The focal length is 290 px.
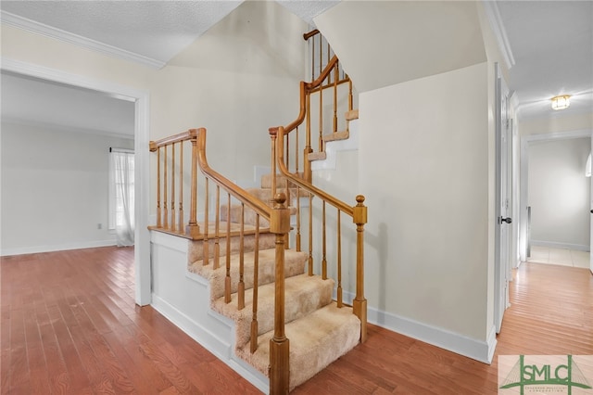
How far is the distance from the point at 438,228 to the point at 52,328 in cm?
323

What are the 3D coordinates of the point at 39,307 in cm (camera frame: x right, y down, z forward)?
(-256, 109, 284)

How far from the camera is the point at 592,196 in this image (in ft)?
13.6

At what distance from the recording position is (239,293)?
71.8 inches

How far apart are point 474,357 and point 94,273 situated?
4688 mm

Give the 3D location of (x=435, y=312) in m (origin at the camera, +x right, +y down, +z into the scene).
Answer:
(1.05, 0.87, 2.15)

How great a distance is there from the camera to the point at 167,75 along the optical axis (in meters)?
3.05

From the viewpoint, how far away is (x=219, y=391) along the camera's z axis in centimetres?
163

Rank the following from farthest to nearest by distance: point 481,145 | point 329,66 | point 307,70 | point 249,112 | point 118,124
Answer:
point 118,124 > point 307,70 > point 249,112 > point 329,66 > point 481,145

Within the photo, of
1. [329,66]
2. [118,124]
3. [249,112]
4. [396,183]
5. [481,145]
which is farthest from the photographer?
[118,124]

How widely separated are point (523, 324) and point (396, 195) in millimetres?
1617

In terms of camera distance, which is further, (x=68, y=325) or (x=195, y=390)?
(x=68, y=325)

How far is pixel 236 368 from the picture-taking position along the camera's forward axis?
5.97 ft

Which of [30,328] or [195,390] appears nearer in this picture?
[195,390]

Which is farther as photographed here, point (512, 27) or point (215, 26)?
point (215, 26)

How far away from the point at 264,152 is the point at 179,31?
1.93 m

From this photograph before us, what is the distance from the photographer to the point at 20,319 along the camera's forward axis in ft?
8.34

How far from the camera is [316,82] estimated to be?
10.3 feet

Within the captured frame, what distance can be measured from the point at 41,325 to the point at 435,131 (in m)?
3.60

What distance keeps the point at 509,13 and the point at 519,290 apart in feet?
9.78

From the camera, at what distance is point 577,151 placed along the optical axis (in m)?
5.83

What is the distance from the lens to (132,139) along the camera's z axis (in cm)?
681

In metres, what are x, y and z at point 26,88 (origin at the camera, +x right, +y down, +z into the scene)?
(-3.68, -1.48, 3.89)
